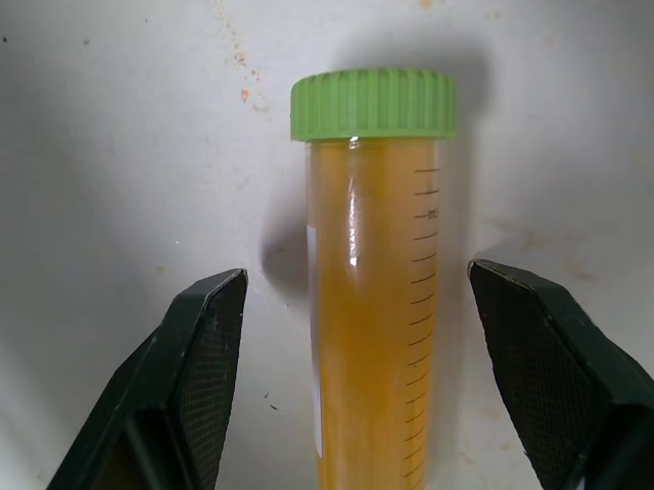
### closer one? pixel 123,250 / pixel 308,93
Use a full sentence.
The nearer to the camera, of pixel 123,250 and pixel 308,93, is pixel 308,93.

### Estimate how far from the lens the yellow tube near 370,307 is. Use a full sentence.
From the viewpoint of this photo, the yellow tube near 370,307 is 8.1 centimetres away.

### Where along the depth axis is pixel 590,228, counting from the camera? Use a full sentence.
Pixel 590,228 sits 9.3 centimetres from the camera.

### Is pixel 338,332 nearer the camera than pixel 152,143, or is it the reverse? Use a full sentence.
From the camera's viewpoint, the closer of pixel 338,332 and pixel 152,143 is pixel 338,332.

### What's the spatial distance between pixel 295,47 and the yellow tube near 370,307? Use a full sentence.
Pixel 295,47 and the yellow tube near 370,307 sit about 6.4 centimetres from each other.

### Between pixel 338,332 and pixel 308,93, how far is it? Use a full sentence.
The straight-line distance between pixel 308,93 and pixel 338,332 is 4.8 centimetres.

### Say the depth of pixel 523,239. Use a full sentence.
As far as I can tell, pixel 523,239 is 9.6 centimetres from the camera.

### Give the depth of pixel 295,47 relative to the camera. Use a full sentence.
Looking through the camera, pixel 295,47 is about 9.6 centimetres away.

